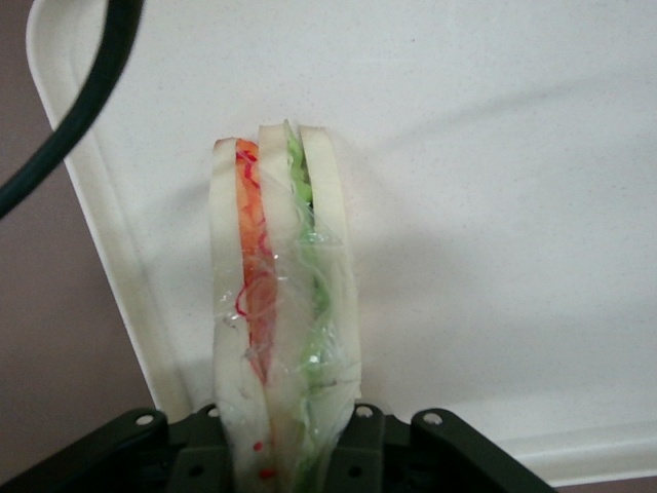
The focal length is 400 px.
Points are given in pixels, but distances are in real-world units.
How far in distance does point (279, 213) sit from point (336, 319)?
3.9 centimetres

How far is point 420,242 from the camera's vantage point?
0.17 m

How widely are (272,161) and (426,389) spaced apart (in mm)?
129

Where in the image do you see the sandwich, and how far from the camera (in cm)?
[279,339], 10.9 cm

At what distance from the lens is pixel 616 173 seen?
16.1 cm

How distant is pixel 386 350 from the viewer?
0.618 feet

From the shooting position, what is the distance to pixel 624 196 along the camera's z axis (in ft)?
0.53

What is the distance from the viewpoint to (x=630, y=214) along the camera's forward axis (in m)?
0.16

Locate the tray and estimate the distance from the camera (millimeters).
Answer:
[493,185], 167 millimeters

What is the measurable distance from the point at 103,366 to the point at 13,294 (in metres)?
0.06

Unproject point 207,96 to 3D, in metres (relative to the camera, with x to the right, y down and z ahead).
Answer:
(-0.053, -0.067, 0.171)

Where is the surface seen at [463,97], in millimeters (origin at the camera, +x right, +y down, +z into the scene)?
(54, -63, 161)

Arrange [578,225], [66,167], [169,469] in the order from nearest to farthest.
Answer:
[169,469]
[578,225]
[66,167]

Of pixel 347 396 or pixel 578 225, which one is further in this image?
pixel 578 225

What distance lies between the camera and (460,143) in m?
0.16

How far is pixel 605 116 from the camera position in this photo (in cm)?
15.7

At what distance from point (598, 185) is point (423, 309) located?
0.291 ft

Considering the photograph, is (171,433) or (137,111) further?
(137,111)

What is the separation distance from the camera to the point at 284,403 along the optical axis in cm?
10.3
